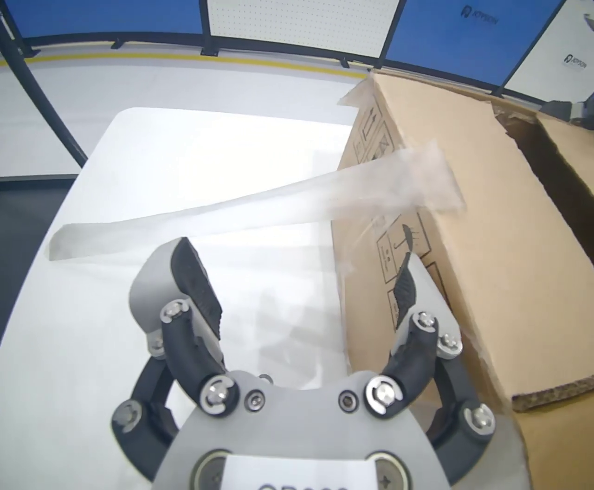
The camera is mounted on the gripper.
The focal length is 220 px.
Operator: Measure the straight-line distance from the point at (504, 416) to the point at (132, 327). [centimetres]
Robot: ~26.7 cm
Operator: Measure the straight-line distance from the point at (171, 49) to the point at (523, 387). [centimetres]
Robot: ~261.2 cm
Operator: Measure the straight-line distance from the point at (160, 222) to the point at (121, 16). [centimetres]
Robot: ~242.2 cm
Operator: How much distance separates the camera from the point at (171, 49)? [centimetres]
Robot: Close to 170.8 cm.
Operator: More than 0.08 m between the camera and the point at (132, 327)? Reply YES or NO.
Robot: YES
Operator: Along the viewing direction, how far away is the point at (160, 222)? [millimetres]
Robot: Close to 260 mm.
